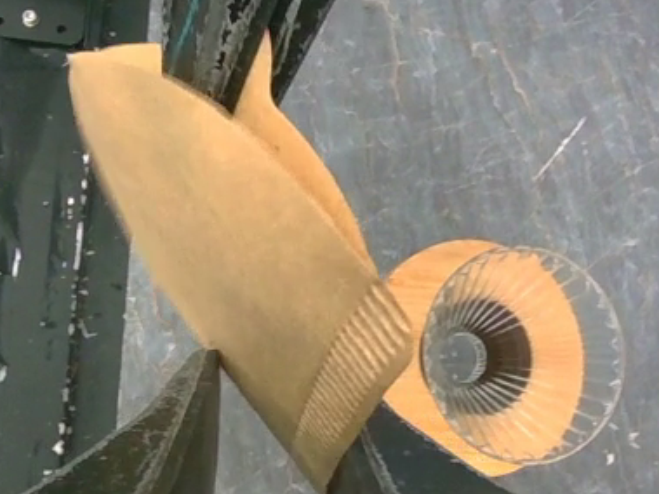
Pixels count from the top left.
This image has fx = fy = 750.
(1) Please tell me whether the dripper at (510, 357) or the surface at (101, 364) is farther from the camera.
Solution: the surface at (101, 364)
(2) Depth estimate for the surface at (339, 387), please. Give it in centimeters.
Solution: 10.9 cm
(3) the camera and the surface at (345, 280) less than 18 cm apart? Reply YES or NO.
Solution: YES
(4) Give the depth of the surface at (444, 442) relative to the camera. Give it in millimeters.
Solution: 367 mm
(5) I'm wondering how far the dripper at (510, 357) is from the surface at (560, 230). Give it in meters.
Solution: 0.209 m
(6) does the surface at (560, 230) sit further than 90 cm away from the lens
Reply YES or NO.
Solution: NO
